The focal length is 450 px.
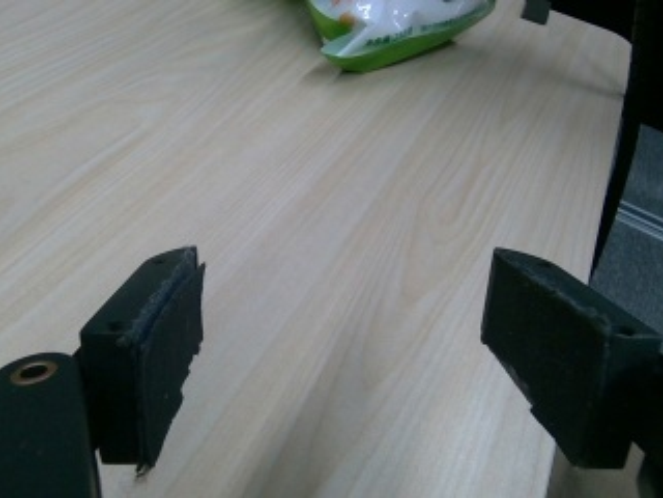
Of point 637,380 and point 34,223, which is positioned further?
point 34,223

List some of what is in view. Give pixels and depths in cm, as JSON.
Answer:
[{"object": "green snack packet", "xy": [394, 28], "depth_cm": 27.7}]

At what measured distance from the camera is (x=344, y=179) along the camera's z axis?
0.230 meters

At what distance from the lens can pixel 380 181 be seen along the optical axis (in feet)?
0.764

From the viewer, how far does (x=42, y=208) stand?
7.39 inches

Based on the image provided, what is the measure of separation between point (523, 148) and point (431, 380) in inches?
6.50

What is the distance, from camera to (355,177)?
0.232m

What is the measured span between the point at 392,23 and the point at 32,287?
0.792ft

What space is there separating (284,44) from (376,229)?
0.529 feet

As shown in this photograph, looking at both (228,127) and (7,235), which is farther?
(228,127)

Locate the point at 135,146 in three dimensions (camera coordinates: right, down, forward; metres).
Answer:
(-0.098, -0.051, 0.219)

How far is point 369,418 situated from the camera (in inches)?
6.27

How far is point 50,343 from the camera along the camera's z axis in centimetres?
15.4

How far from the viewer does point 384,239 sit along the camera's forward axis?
21.0cm

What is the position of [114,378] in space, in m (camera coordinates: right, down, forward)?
(-0.033, 0.020, 0.066)

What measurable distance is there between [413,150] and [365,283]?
0.096 m

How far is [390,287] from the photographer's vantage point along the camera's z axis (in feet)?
0.639

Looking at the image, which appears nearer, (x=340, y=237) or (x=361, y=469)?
(x=361, y=469)
